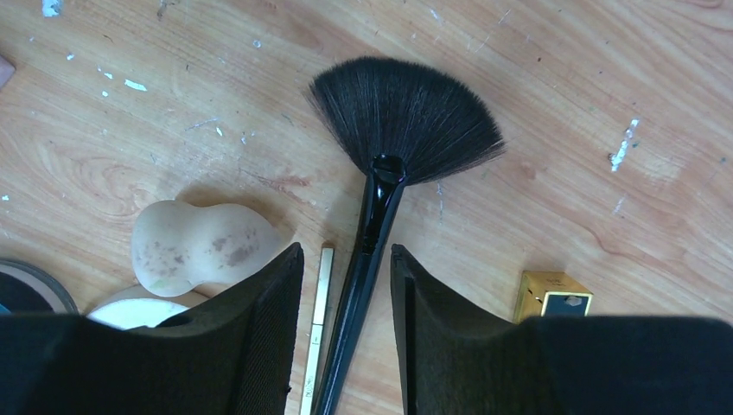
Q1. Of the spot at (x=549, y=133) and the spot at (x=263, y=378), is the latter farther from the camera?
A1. no

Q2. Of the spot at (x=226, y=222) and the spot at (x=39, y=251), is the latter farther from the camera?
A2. yes

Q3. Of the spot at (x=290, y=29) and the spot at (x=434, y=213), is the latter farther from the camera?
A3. yes

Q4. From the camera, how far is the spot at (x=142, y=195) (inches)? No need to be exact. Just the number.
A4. 7

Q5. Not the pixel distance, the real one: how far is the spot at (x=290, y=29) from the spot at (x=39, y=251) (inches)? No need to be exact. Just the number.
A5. 6

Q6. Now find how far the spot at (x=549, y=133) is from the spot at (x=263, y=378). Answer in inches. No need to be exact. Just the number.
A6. 6

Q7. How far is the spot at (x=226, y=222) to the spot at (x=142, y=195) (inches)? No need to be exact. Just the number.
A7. 2

